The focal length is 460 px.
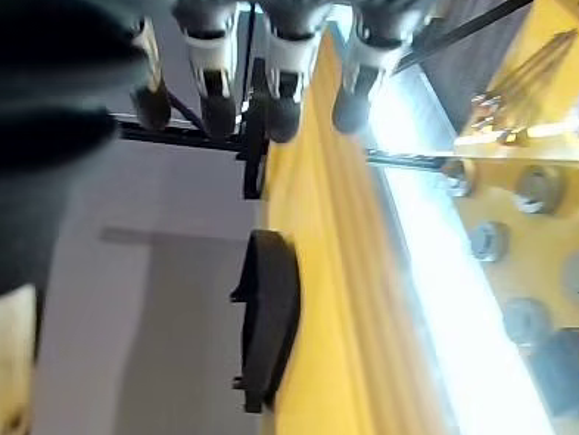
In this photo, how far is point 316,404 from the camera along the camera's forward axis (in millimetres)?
398

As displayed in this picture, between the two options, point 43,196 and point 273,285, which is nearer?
point 43,196

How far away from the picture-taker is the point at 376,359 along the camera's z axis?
1.095ft

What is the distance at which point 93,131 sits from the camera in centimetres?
8.5

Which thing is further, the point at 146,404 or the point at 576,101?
the point at 146,404

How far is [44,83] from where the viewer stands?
0.223 feet

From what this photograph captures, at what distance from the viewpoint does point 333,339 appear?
36.2 centimetres

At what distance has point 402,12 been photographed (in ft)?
0.475

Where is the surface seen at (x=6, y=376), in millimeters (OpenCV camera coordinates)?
(-71, 40, 107)

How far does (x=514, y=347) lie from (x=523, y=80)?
0.489 metres

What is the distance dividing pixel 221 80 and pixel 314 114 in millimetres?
343

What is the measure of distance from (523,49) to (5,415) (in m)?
1.036

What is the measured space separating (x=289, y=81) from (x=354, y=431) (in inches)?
8.97

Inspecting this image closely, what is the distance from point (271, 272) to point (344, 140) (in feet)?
0.536

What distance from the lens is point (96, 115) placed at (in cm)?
8.3

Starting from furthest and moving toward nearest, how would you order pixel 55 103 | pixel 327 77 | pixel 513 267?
pixel 513 267
pixel 327 77
pixel 55 103

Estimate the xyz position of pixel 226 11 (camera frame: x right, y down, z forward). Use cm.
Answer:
(-2.3, -7.3, 16.5)

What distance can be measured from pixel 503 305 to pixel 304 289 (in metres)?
0.613

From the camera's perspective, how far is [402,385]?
1.065 ft

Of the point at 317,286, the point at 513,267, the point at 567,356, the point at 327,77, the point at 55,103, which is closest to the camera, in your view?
the point at 55,103

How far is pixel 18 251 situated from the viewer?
97mm

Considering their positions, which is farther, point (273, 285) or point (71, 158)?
point (273, 285)

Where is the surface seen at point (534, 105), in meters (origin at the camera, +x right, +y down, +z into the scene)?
(0.430, -0.198, 0.907)
